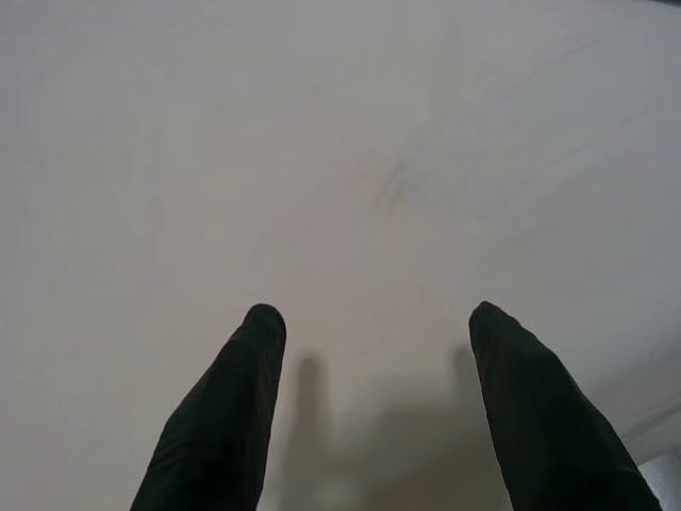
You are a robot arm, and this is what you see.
The photo places the point at (228, 352) at a depth of 8.1cm.
From the lens, the point at (312, 83) is about 22.5cm away.
As the crow flies, the point at (608, 157) to the point at (404, 264) is 8.4cm.
In the depth comparison of the point at (524, 71) and the point at (310, 494), the closer one is the point at (310, 494).
